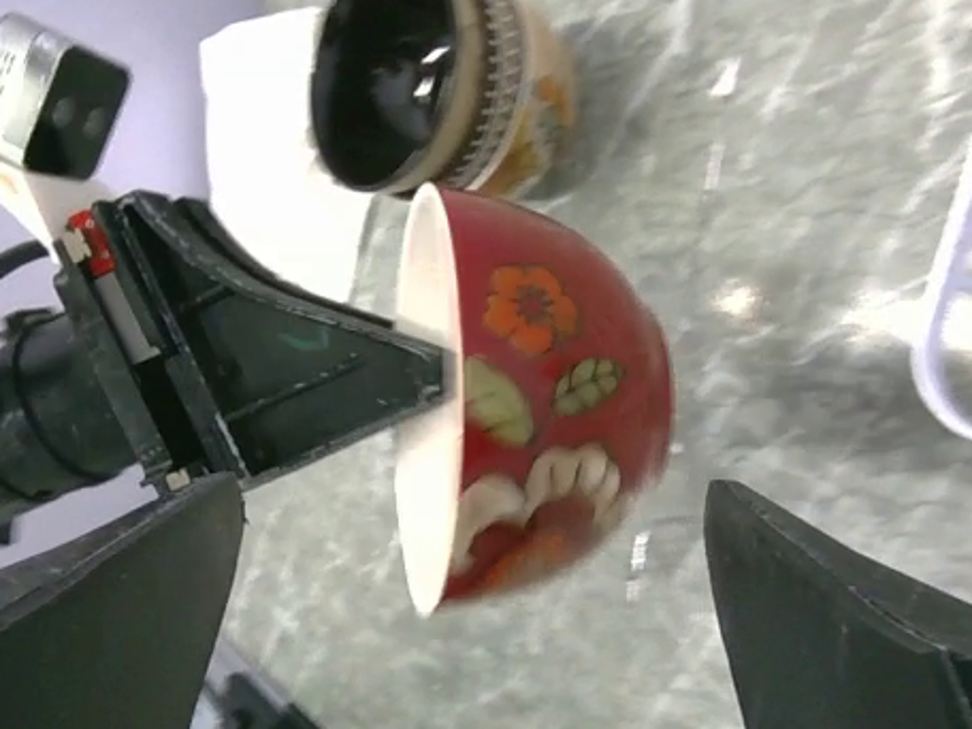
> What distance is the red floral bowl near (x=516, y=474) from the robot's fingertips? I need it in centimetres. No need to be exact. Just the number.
4
